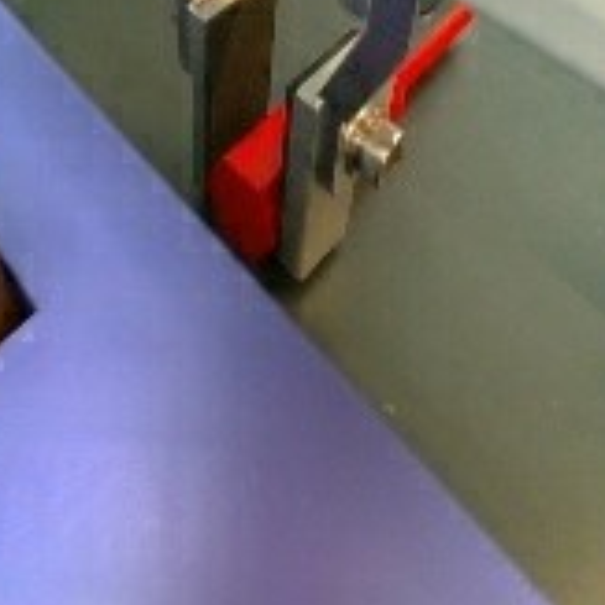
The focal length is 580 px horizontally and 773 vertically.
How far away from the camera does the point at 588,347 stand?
0.149 meters

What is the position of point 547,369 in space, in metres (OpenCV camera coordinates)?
(0.057, 0.012, 0.144)

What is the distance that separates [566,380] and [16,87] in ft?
0.416

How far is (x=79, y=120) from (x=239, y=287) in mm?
35

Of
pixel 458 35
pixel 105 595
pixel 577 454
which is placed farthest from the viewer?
pixel 458 35

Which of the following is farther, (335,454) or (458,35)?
(458,35)

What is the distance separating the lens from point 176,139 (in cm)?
16.5

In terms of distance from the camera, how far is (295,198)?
13.5 centimetres

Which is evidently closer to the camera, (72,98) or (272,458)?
(272,458)

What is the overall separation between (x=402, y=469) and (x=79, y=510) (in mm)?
37

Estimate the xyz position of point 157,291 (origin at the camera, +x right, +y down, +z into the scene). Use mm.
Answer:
(-19, -1, 75)

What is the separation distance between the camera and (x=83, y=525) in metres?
0.061

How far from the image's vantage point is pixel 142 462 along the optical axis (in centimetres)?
6.5

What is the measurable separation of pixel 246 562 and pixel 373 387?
7.8cm

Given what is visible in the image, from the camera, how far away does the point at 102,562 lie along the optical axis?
0.059 meters

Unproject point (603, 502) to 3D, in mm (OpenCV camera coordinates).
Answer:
(63, 32, 130)

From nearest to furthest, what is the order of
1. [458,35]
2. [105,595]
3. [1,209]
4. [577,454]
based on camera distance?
1. [105,595]
2. [1,209]
3. [577,454]
4. [458,35]

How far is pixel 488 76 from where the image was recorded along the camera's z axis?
193 millimetres

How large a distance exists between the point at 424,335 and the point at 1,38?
10.3 centimetres

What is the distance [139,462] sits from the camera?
0.065 meters

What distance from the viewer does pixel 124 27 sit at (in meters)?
0.186

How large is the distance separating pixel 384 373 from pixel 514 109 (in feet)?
0.286

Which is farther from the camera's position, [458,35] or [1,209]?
[458,35]
